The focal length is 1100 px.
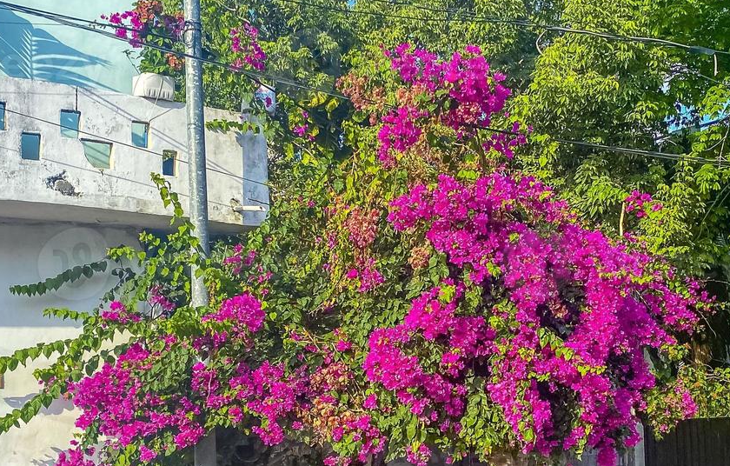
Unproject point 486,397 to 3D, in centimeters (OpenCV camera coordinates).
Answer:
(88, 120, 798)

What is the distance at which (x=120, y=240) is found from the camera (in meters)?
10.8

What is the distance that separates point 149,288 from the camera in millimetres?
9735

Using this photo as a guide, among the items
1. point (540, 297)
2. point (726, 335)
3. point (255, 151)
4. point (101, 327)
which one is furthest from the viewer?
point (726, 335)

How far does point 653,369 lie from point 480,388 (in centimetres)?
236

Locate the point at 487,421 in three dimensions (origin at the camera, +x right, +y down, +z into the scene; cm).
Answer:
(89, 137, 795)

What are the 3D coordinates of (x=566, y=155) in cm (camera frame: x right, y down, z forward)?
(262, -101, 1436)

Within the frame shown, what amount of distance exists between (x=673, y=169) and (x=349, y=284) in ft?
22.9

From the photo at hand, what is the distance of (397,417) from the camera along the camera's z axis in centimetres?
799

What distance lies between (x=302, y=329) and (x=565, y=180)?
20.5 feet

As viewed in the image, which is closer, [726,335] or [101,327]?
[101,327]

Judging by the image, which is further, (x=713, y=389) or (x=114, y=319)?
(x=713, y=389)

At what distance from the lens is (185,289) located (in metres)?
9.59

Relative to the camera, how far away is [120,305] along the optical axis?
33.1ft

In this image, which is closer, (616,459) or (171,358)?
(171,358)

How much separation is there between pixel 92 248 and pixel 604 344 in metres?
5.15

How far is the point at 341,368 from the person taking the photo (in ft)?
27.9

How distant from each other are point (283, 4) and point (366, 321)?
12287mm

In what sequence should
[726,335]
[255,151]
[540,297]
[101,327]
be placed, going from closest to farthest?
[540,297]
[101,327]
[255,151]
[726,335]

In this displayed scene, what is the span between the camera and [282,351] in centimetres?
912

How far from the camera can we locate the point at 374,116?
8.98m

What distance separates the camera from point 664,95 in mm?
13847

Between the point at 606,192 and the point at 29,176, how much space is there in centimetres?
680
